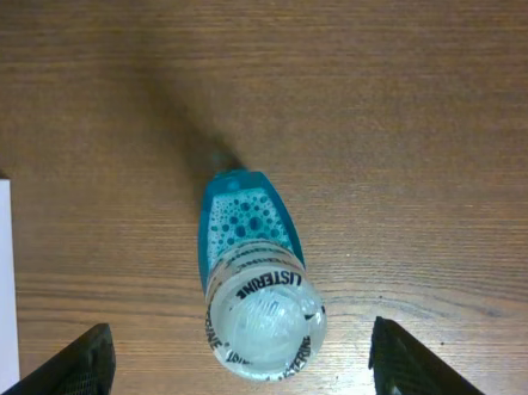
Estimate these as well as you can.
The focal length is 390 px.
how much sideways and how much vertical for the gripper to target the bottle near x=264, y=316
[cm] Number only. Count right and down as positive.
[0.9, -0.5]

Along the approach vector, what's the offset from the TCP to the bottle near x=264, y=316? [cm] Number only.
0.5

